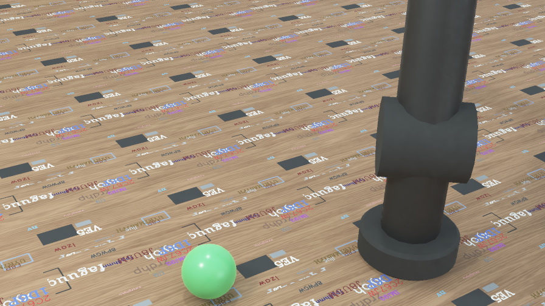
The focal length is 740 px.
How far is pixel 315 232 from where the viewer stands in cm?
87.7

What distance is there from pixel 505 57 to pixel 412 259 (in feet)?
2.42

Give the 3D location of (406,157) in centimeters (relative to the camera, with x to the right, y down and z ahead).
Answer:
(13.5, 0.5, 74.2)

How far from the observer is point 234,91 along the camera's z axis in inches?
47.82

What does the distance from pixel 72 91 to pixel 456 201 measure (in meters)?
0.63

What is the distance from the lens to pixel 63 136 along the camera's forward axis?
1059 millimetres

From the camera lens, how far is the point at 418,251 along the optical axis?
79.5 cm

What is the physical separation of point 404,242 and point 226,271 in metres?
0.20

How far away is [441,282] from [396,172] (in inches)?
5.62

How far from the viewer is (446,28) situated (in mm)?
704

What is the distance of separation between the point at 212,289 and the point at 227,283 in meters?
0.02

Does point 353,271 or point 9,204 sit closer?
point 353,271

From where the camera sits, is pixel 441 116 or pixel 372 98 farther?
pixel 372 98

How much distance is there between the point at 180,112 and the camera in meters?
1.14

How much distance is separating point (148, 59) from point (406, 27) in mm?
689

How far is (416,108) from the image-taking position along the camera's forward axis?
738 millimetres

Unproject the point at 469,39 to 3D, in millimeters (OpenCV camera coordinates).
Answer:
(194, -112, 724)

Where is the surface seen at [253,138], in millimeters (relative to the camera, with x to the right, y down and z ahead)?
(-27, -21, 1076)

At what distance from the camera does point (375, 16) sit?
1.58 m

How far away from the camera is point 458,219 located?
913 mm

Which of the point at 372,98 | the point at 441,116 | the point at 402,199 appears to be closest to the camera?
the point at 441,116

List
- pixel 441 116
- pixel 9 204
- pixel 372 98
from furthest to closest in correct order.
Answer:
pixel 372 98 > pixel 9 204 > pixel 441 116

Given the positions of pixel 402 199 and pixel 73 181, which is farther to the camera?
pixel 73 181
